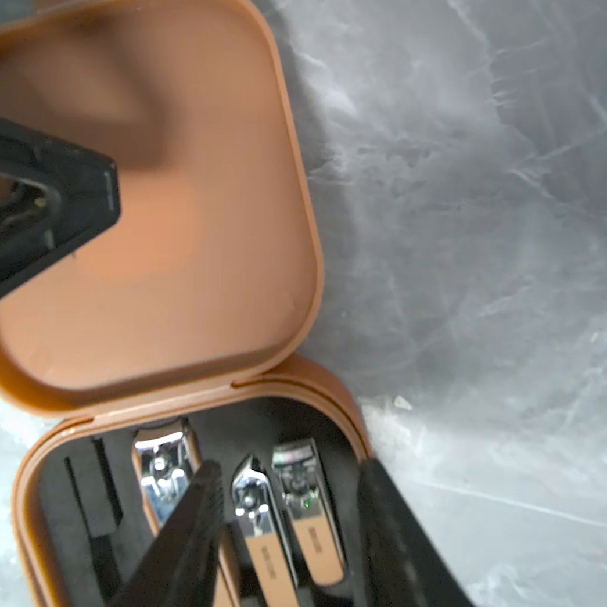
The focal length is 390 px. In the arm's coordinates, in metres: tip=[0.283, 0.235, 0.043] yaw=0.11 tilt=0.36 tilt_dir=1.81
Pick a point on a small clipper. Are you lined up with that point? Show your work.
Small clipper: pixel (298, 467)
Spot straight below the gripper: (277, 439)
Error right in the picture ~ 0.006 m
Error up in the picture ~ -0.007 m
Picture right, in the arm's axes = (cos(yaw), sin(yaw)) = (cos(0.11), sin(0.11)) = (0.994, 0.110)
Picture up, in the arm's axes = (-sin(yaw), cos(yaw)) = (-0.110, 0.994)
Move = error right * picture right + error up * picture up = 0.006 * (0.994, 0.110) + (-0.007) * (-0.110, 0.994) = (0.007, -0.006) m
Target = tip + move = (0.283, 0.235) + (0.007, -0.006) = (0.290, 0.229) m
Distance to move = sqrt(0.007**2 + (-0.006)**2) = 0.009 m
Lined up (within 0.02 m)? 0.009 < 0.02, so yes
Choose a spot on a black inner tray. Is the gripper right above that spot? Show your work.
Black inner tray: pixel (240, 429)
Spot straight below the gripper: (277, 439)
Error right in the picture ~ -0.011 m
Error up in the picture ~ 0.002 m
Picture right, in the arm's axes = (cos(yaw), sin(yaw)) = (cos(0.11), sin(0.11)) = (0.994, 0.110)
Picture up, in the arm's axes = (-sin(yaw), cos(yaw)) = (-0.110, 0.994)
Move = error right * picture right + error up * picture up = -0.011 * (0.994, 0.110) + 0.002 * (-0.110, 0.994) = (-0.011, 0.001) m
Target = tip + move = (0.283, 0.235) + (-0.011, 0.001) = (0.272, 0.236) m
Distance to move = sqrt((-0.011)**2 + 0.001**2) = 0.011 m
Lined up (within 0.02 m)? 0.011 < 0.02, so yes
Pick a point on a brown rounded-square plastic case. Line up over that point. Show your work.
Brown rounded-square plastic case: pixel (162, 324)
Spot straight below the gripper: (277, 439)
Error right in the picture ~ -0.036 m
Error up in the picture ~ 0.029 m
Picture right, in the arm's axes = (cos(yaw), sin(yaw)) = (cos(0.11), sin(0.11)) = (0.994, 0.110)
Picture up, in the arm's axes = (-sin(yaw), cos(yaw)) = (-0.110, 0.994)
Move = error right * picture right + error up * picture up = -0.036 * (0.994, 0.110) + 0.029 * (-0.110, 0.994) = (-0.039, 0.025) m
Target = tip + move = (0.283, 0.235) + (-0.039, 0.025) = (0.244, 0.260) m
Distance to move = sqrt((-0.039)**2 + 0.025**2) = 0.046 m
Lined up to begin with (within 0.02 m)? 0.046 >= 0.02, so no
